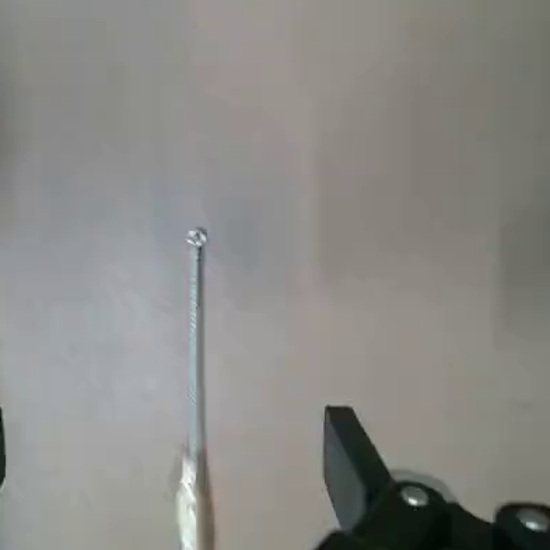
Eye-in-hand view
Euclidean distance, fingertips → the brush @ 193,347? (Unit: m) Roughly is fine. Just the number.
0.08
